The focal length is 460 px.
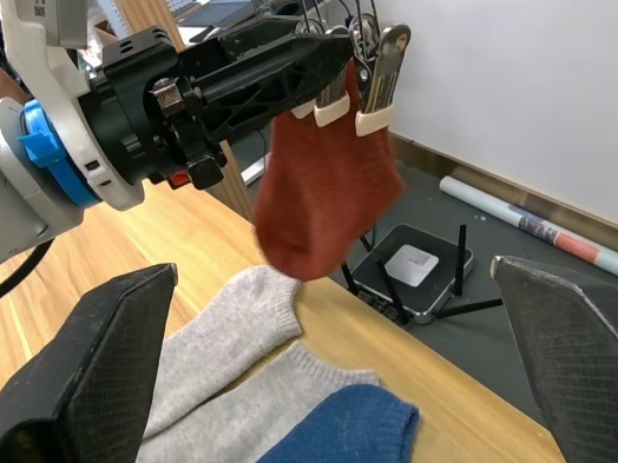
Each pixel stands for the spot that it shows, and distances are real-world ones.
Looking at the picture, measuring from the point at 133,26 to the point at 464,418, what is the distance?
0.476 meters

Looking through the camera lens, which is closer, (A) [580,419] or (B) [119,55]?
(A) [580,419]

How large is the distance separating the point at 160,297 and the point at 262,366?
10.91 inches

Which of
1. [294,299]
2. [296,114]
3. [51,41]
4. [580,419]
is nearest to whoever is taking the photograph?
[580,419]

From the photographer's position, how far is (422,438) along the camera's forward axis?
283 millimetres

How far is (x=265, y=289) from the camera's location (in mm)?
400

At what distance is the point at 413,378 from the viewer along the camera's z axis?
312 mm

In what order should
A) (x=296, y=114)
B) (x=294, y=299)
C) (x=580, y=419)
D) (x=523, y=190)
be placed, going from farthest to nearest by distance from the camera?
1. (x=523, y=190)
2. (x=294, y=299)
3. (x=296, y=114)
4. (x=580, y=419)

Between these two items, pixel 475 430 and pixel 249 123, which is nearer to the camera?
pixel 249 123

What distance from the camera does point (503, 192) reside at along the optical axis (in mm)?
1170

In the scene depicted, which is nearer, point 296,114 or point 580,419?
point 580,419

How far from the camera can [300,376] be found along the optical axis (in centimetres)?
33.5

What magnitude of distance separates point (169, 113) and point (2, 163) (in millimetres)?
69

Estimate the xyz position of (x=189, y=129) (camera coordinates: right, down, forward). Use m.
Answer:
(-0.049, -0.042, 0.188)

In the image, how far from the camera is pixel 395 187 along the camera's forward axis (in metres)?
0.280

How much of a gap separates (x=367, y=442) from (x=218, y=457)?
101 mm

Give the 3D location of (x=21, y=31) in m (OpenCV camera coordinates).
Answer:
(-0.101, -0.071, 0.157)

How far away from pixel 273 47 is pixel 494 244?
1031 mm

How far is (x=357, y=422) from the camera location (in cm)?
29.6

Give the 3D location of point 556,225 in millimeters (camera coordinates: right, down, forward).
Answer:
(575, -14, 1079)

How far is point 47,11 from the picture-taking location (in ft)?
0.521

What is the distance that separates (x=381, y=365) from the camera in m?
0.326

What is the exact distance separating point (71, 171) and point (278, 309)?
221 millimetres
